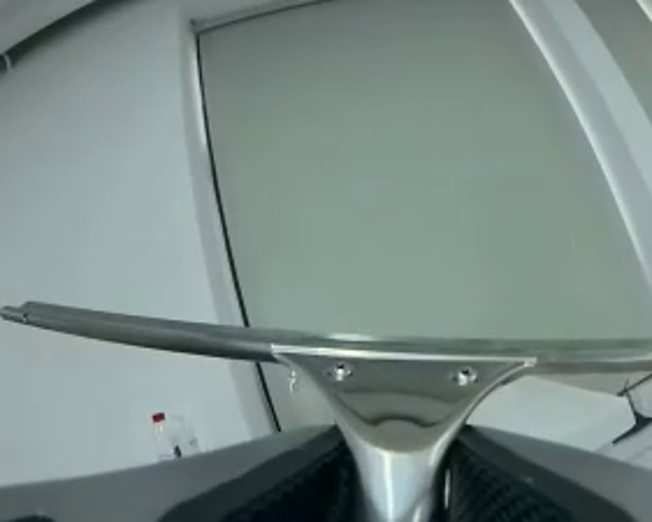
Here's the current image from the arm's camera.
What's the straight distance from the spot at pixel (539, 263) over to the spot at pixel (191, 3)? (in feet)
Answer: 6.2 ft.
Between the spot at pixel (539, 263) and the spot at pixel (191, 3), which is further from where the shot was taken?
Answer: The spot at pixel (191, 3).
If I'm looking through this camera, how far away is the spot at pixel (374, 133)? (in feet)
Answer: 4.3 ft.
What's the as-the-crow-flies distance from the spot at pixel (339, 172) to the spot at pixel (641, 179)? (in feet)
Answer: 4.0 ft.
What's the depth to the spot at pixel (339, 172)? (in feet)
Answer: 4.3 ft.
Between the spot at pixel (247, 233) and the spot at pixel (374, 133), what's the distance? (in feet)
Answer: 2.0 ft.
